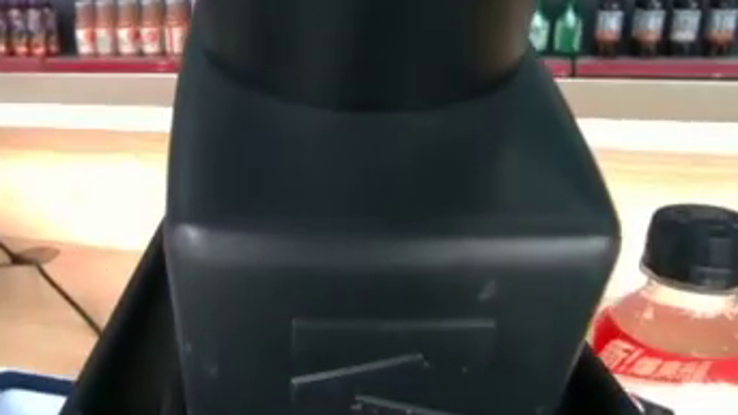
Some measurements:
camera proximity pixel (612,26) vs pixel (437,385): Pixel (437,385)
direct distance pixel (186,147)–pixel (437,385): 0.031 metres
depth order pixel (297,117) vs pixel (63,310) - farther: Pixel (63,310)
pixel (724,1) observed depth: 1.909 metres
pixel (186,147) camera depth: 0.060 metres
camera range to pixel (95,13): 2.036 metres
